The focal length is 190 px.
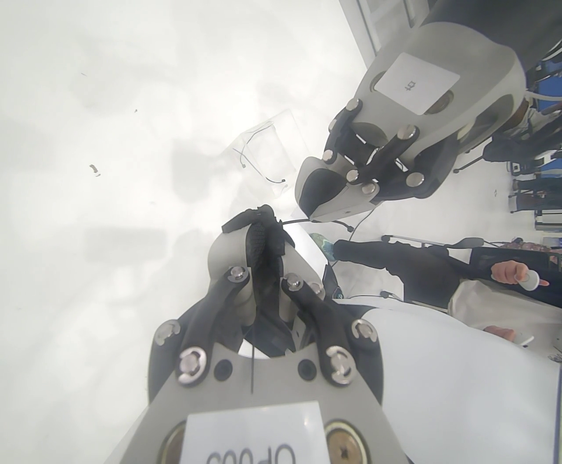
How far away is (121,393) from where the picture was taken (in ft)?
0.705

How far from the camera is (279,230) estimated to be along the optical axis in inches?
4.75

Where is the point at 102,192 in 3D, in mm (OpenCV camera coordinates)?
(-173, -39, 202)

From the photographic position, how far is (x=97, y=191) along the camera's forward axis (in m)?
0.200

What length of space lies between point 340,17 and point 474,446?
64.4cm

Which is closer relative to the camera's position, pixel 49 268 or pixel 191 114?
pixel 49 268

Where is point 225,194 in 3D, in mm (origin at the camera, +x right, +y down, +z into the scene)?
(-62, -50, 273)

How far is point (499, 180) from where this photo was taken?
3.047 meters

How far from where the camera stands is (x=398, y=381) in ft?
0.830

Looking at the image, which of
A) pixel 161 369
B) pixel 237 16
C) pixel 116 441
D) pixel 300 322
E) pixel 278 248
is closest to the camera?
pixel 161 369

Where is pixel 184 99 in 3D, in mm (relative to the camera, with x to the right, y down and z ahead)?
(-105, -160, 239)

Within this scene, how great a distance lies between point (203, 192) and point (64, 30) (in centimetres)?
18.7

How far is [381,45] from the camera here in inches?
60.22

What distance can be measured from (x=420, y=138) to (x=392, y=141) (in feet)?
0.040

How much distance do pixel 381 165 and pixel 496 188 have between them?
4551 mm

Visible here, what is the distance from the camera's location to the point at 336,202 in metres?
0.139

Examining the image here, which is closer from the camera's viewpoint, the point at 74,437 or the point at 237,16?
the point at 74,437

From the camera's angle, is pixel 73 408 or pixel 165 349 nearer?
pixel 165 349

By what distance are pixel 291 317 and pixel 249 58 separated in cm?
34.8

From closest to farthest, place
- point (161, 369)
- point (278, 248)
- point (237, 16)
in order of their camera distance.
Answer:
point (161, 369) → point (278, 248) → point (237, 16)

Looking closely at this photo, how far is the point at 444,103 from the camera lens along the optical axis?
0.300 feet

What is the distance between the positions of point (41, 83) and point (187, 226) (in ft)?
0.585

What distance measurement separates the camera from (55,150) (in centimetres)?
18.3
